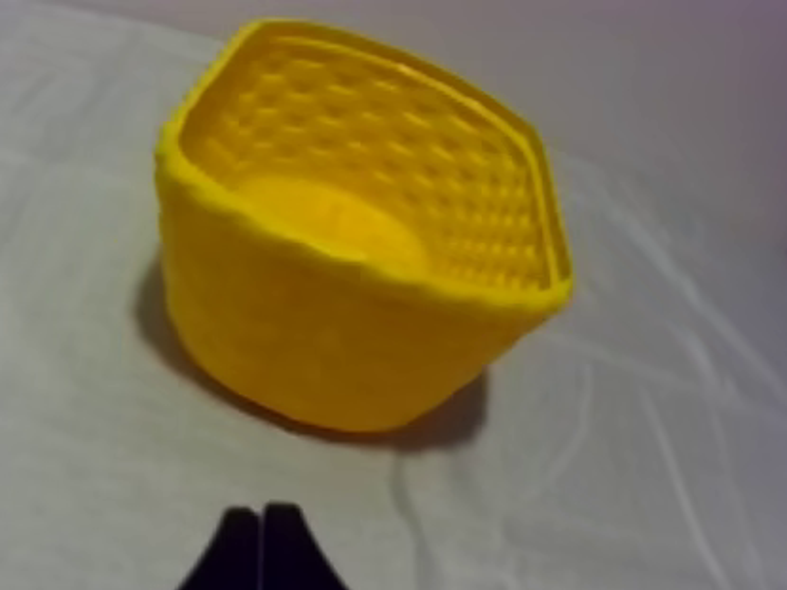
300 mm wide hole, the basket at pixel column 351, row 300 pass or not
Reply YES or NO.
YES
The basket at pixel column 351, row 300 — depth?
The range from the camera to the basket at pixel column 351, row 300 is 0.265 m.
